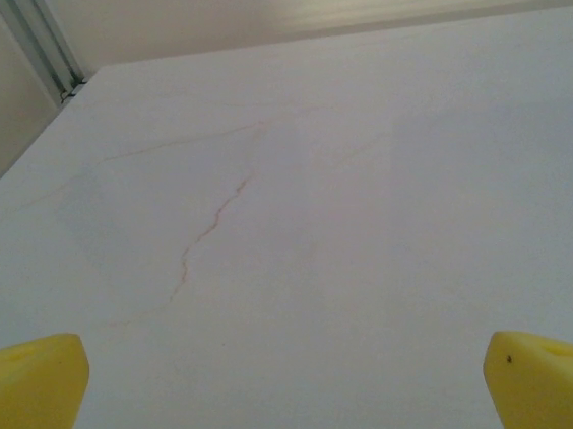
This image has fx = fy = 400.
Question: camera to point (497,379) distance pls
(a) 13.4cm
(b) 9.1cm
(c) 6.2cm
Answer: (b)

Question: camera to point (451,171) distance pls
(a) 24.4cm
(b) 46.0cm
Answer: (a)

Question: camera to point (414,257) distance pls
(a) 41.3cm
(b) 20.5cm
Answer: (b)

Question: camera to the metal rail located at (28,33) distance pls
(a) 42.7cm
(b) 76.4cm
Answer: (a)

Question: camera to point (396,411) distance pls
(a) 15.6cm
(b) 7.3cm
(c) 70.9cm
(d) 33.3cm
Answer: (a)

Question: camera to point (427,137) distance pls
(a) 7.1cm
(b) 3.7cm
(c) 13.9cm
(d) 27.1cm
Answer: (d)

